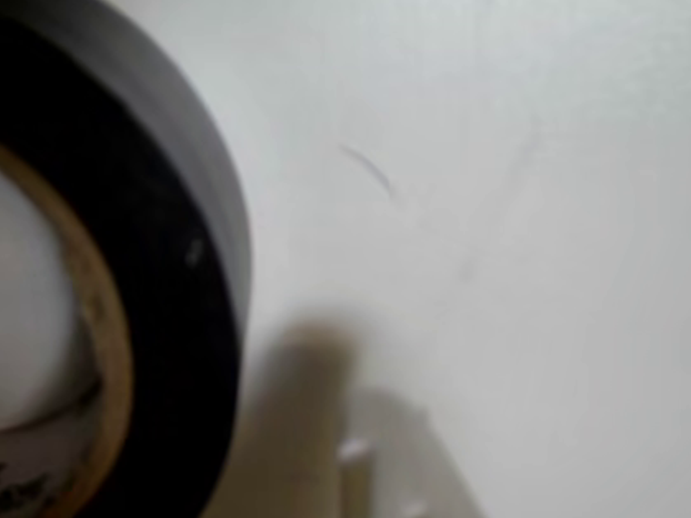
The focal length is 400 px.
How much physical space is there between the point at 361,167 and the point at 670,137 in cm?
8.1

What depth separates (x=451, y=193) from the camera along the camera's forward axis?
0.116 m

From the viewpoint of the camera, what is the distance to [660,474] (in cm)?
14.1

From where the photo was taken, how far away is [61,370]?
10.0cm

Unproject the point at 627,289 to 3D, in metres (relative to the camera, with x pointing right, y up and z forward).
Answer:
(0.078, -0.010, 0.130)

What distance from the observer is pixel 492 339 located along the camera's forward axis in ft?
0.407

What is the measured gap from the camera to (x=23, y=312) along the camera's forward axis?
0.097 meters

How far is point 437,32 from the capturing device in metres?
0.110

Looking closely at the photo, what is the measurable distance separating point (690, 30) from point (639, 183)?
0.038m

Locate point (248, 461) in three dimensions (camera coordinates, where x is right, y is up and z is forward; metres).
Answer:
(-0.029, -0.061, 0.114)

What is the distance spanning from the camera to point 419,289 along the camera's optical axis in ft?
0.386

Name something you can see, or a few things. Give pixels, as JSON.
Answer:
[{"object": "black tape roll", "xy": [170, 240]}]

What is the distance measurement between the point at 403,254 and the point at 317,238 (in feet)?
0.078

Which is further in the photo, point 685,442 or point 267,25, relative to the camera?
point 685,442

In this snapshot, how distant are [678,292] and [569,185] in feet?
0.154

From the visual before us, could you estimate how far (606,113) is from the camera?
0.121 m
